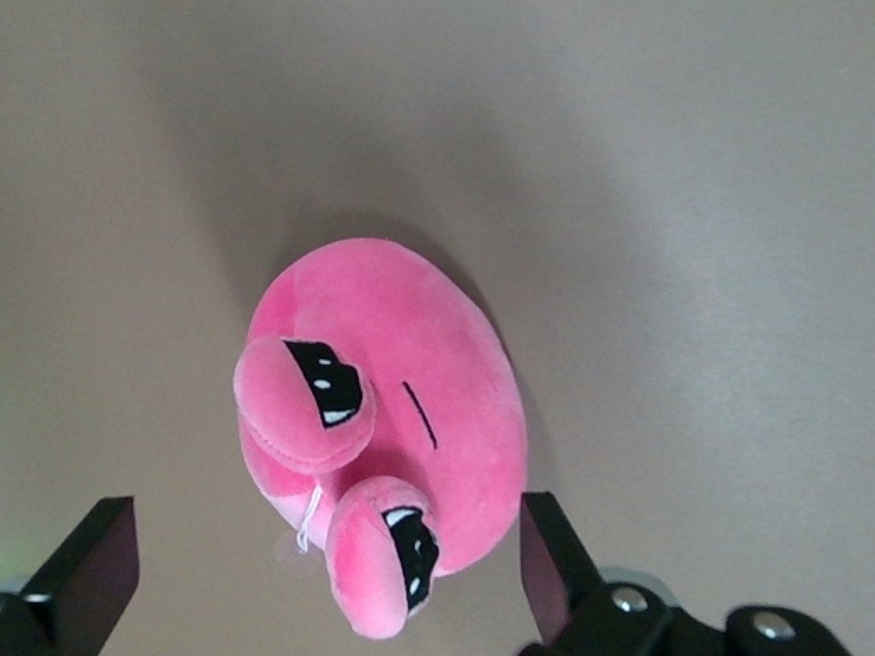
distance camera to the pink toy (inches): 11
